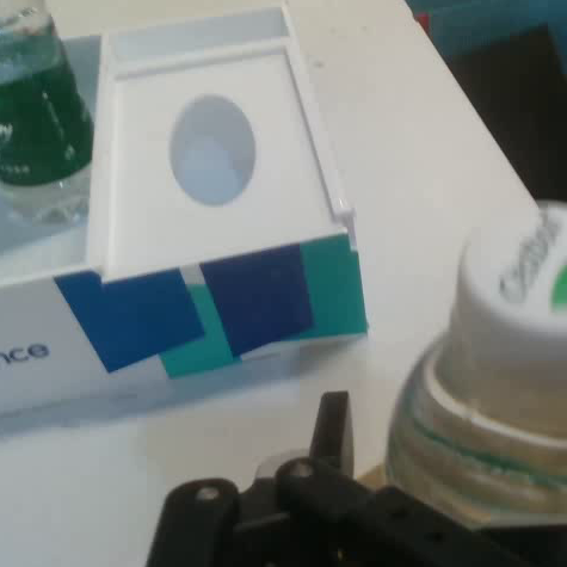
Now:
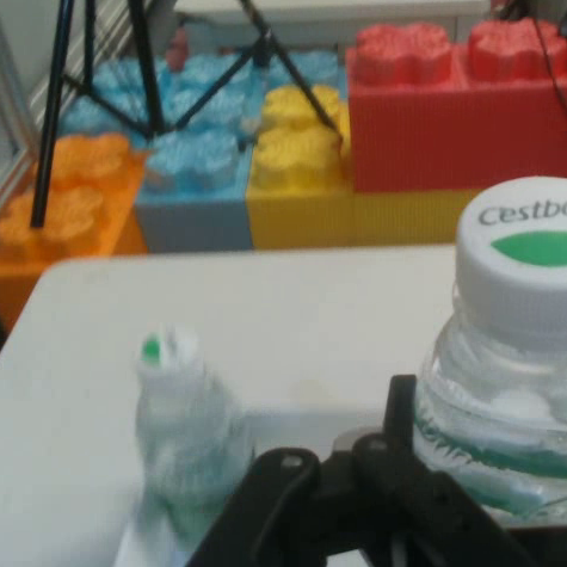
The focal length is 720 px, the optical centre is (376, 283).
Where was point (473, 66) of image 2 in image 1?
out of view
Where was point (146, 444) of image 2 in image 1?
out of view
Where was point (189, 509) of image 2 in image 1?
out of view
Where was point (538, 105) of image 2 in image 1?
out of view
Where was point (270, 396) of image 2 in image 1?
out of view
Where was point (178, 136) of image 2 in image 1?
out of view
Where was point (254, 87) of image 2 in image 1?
out of view
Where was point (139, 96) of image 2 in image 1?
out of view
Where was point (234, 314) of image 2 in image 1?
out of view
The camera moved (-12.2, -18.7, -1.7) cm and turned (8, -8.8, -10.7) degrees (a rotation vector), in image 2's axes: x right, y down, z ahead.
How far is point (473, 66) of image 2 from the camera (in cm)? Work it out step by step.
Same point in image 1: out of view, so can't triangulate
Depth by eye ≈ 92.9 cm
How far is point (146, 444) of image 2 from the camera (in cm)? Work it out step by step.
Same point in image 1: out of view, so can't triangulate
Depth by eye ≈ 37.4 cm
